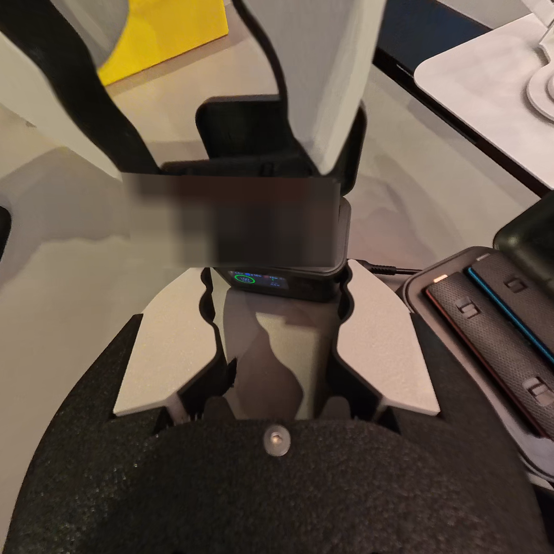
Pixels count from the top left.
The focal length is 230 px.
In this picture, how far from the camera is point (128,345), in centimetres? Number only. 7.5
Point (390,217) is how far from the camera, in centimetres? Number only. 16.8
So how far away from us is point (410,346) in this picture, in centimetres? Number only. 7.5
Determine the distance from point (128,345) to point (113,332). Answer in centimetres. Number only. 11.3
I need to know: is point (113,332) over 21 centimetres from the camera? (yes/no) No.
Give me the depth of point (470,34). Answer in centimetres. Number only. 23.0
